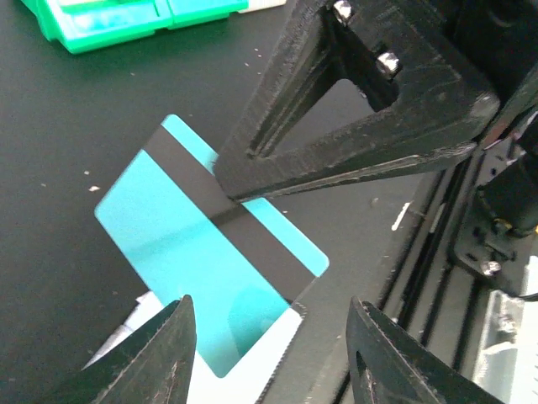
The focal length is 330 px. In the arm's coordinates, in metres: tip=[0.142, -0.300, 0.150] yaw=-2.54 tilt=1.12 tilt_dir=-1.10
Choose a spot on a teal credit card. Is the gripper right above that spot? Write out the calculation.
Teal credit card: at (244, 263)
Spot straight below the gripper: (266, 325)
Error right in the picture ≈ -0.009 m
Error up in the picture ≈ 0.018 m
Picture right, in the arm's axes = (cos(yaw), sin(yaw)) = (cos(-2.54), sin(-2.54)) = (-0.824, -0.566)
Picture up, in the arm's axes = (-sin(yaw), cos(yaw)) = (0.566, -0.824)
Move = error right * picture right + error up * picture up = -0.009 * (-0.824, -0.566) + 0.018 * (0.566, -0.824) = (0.018, -0.010) m
New position = tip + move = (0.142, -0.300) + (0.018, -0.010) = (0.160, -0.310) m
Length of the move = sqrt(0.018^2 + (-0.010)^2) = 0.021 m
Lined up (within 0.02 m)? 0.021 >= 0.02, so no
